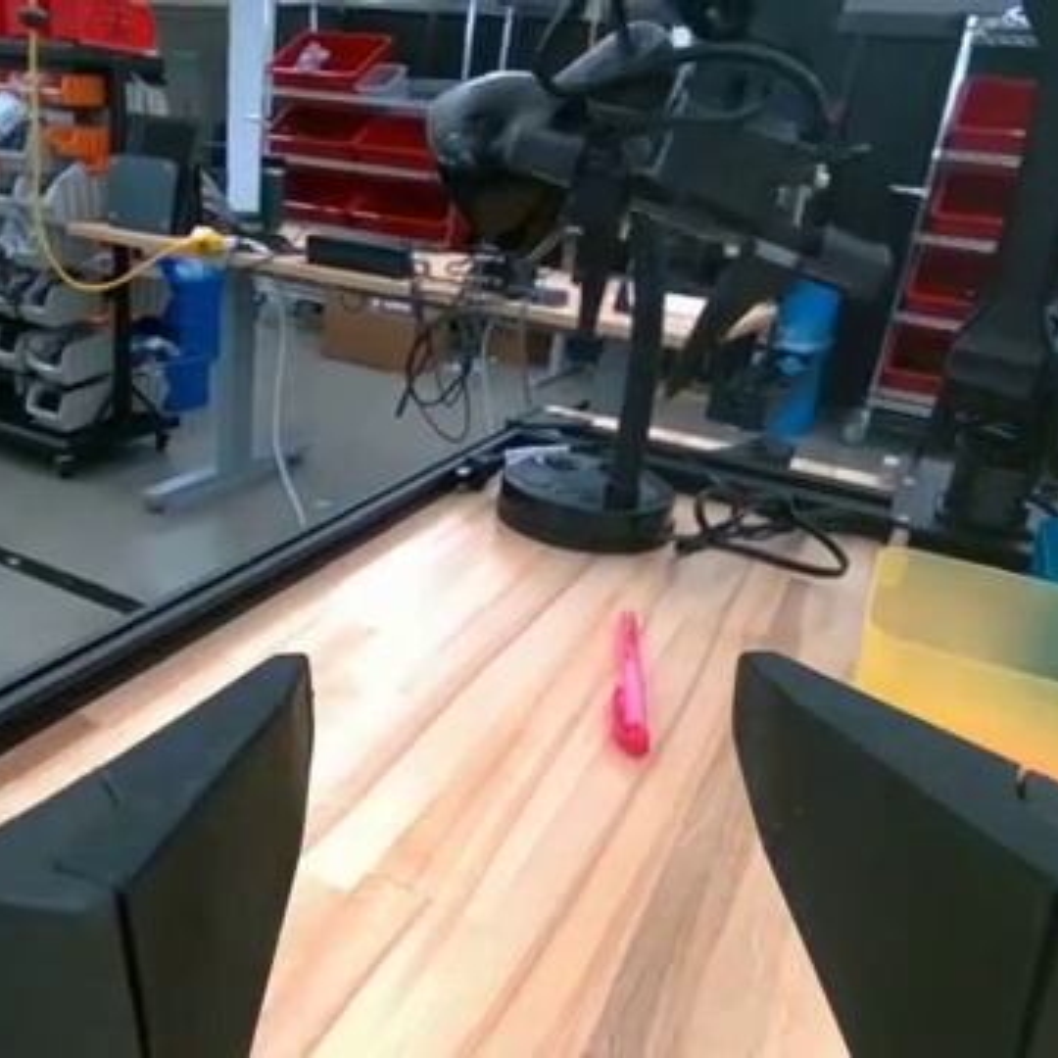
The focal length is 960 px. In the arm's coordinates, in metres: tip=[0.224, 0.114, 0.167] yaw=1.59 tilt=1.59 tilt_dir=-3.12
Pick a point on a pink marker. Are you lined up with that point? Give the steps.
Pink marker: at (633, 683)
Going straight down, the gripper lands: below the image
Error right in the image ≈ 0.094 m
Error up in the image ≈ 0.315 m
Image right, in the arm's axes = (cos(yaw), sin(yaw)) = (cos(1.59), sin(1.59)) = (-0.019, 1.000)
Image up, in the arm's axes = (-sin(yaw), cos(yaw)) = (-1.000, -0.019)
Move = error right * image right + error up * image up = 0.094 * (-0.019, 1.000) + 0.315 * (-1.000, -0.019) = (-0.317, 0.088) m
Target = tip + move = (0.224, 0.114) + (-0.317, 0.088) = (-0.093, 0.202) m
Distance to move = sqrt((-0.317)^2 + 0.088^2) = 0.329 m
Lined up (within 0.02 m)? 0.329 >= 0.02, so no
